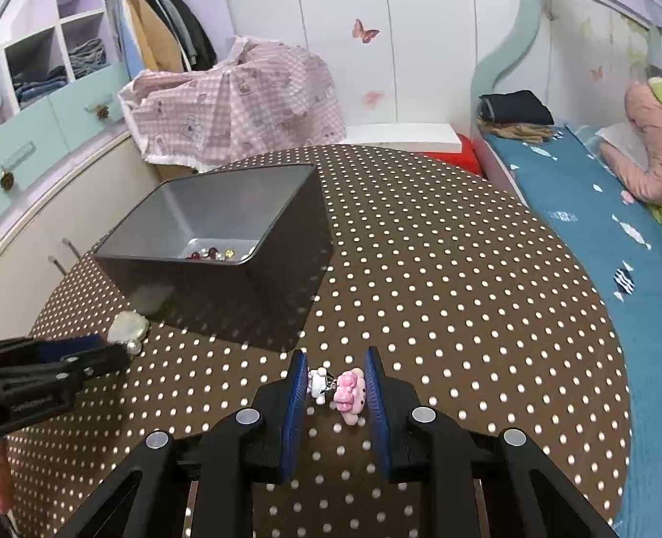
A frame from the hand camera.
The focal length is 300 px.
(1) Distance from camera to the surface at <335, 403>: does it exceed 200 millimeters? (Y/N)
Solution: N.
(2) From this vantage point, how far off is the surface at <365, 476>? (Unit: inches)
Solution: 4.3 inches.
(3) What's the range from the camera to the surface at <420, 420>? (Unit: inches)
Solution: 2.8 inches.
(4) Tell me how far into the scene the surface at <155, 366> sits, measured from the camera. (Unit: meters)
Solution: 0.168 meters.
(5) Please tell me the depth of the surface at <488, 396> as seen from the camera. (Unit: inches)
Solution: 4.9 inches.
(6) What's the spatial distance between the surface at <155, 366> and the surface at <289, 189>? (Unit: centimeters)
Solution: 15.1 centimeters.
